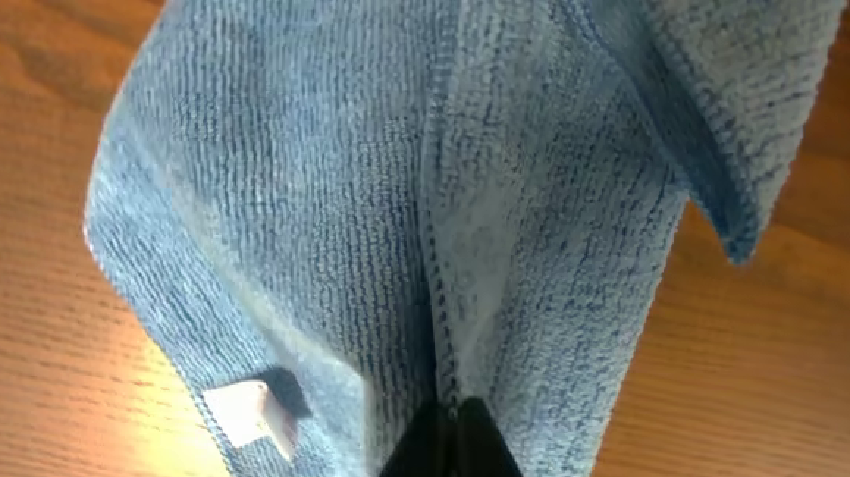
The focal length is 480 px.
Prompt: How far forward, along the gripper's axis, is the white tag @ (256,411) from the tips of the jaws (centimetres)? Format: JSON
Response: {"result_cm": 4.2}

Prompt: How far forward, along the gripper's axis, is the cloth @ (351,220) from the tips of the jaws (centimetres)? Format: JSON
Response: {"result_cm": 5.3}

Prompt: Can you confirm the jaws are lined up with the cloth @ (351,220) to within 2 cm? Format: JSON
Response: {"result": false}

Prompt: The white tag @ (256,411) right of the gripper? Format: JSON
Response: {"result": false}

